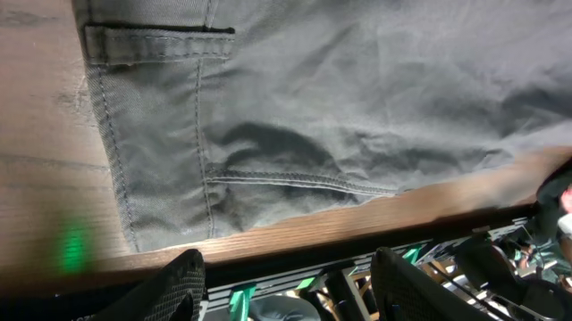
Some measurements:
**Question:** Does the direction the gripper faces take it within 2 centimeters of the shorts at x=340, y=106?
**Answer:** Nope.

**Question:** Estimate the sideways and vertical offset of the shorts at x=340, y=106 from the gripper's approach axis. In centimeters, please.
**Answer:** Right by 2.9 centimeters; up by 3.0 centimeters.

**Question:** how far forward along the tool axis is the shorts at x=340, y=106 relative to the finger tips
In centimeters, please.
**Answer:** 8.3 centimeters.

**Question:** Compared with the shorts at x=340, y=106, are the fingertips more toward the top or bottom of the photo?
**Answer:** Bottom.

